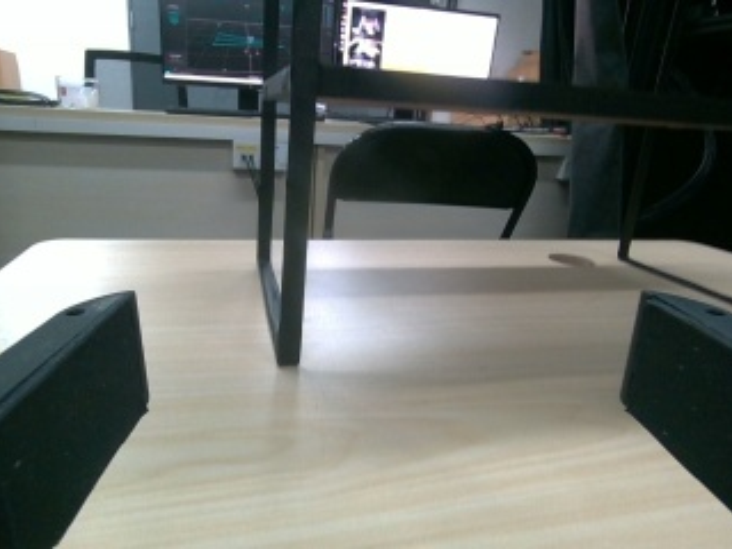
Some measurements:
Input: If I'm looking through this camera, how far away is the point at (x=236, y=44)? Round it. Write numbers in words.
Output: one hundred seventy-one centimetres
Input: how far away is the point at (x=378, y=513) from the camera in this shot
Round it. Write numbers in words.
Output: twenty-four centimetres
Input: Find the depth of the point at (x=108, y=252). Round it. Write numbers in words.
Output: sixty-one centimetres
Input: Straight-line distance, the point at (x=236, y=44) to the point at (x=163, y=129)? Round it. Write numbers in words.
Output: fifty-three centimetres
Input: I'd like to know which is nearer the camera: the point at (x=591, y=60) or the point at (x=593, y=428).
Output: the point at (x=593, y=428)
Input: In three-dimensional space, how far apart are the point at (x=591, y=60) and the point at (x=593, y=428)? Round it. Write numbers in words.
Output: one hundred forty-five centimetres
